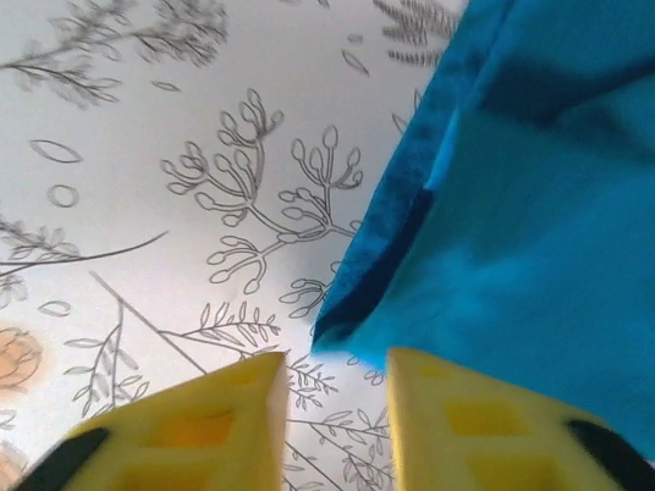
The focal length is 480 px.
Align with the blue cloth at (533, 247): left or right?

Right.

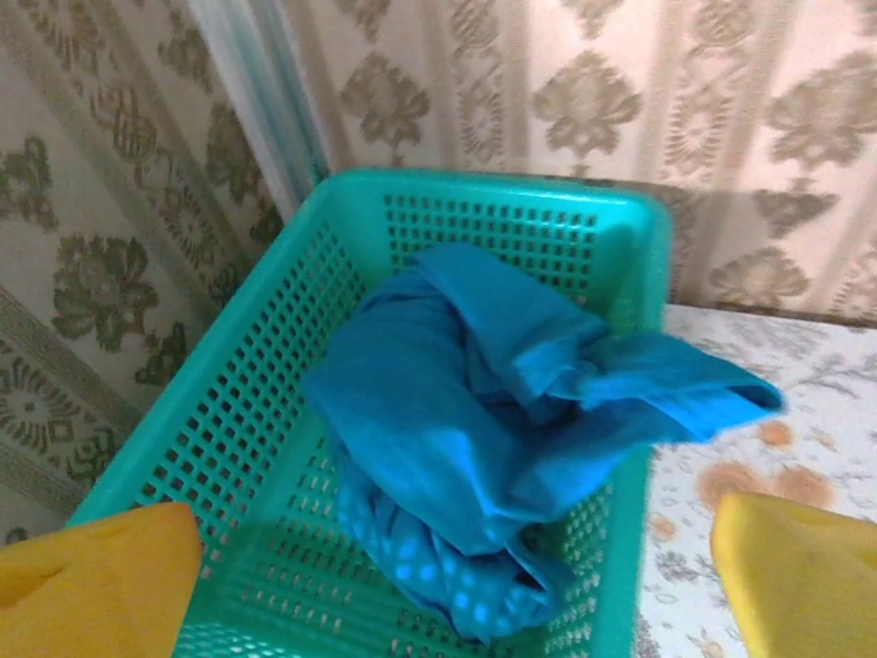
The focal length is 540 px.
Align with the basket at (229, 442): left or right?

Left.

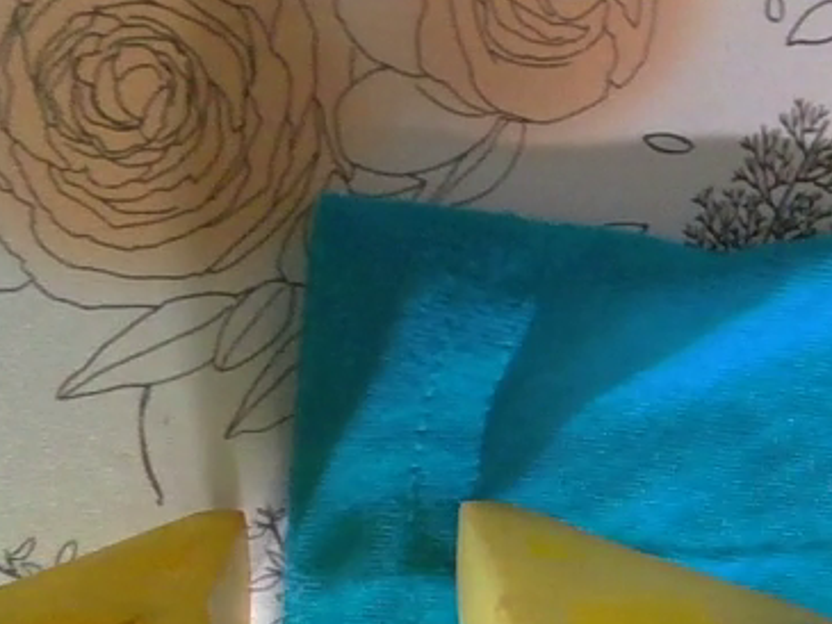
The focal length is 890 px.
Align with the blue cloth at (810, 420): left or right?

Right.

